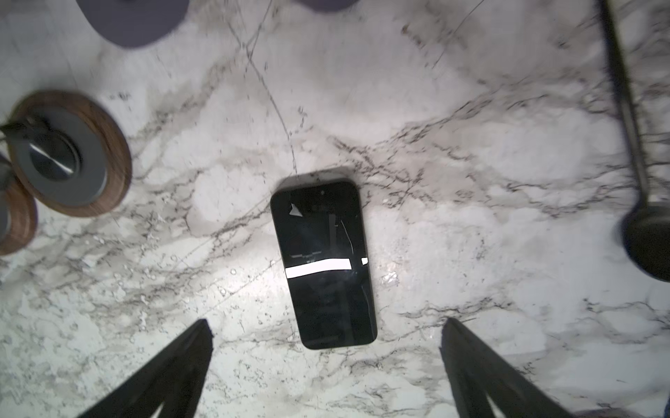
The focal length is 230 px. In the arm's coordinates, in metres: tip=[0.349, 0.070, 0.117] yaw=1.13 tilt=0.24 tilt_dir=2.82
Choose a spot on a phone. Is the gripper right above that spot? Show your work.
Phone: pixel (317, 216)
Spot straight below the gripper: (326, 239)
Error right in the picture: about -0.007 m
Error up in the picture: about 0.018 m
Picture right, in the arm's axes = (cos(yaw), sin(yaw)) = (cos(1.13), sin(1.13)) = (0.427, 0.904)
Picture up, in the arm's axes = (-sin(yaw), cos(yaw)) = (-0.904, 0.427)
Move = error right * picture right + error up * picture up = -0.007 * (0.427, 0.904) + 0.018 * (-0.904, 0.427) = (-0.019, 0.001) m
Goal = tip + move = (0.349, 0.070) + (-0.019, 0.001) = (0.330, 0.071) m
Distance to move = sqrt((-0.019)^2 + 0.001^2) = 0.019 m
Lined up (within 0.02 m)? 0.019 < 0.02, so yes
